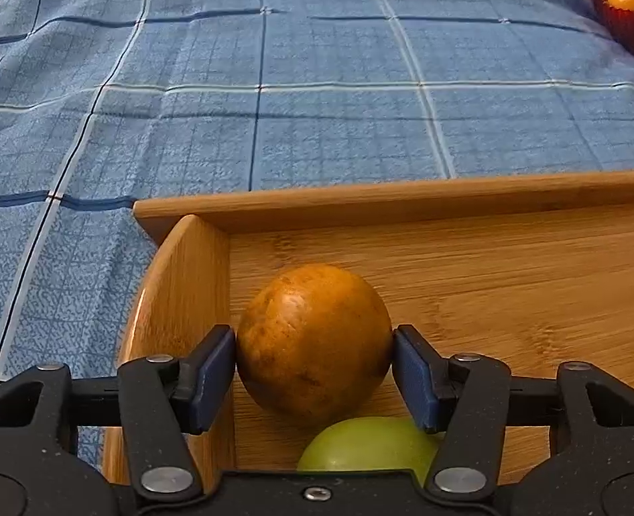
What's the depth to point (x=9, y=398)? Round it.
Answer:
8 cm
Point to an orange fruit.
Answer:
(x=315, y=343)
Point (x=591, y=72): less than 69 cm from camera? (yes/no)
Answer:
yes
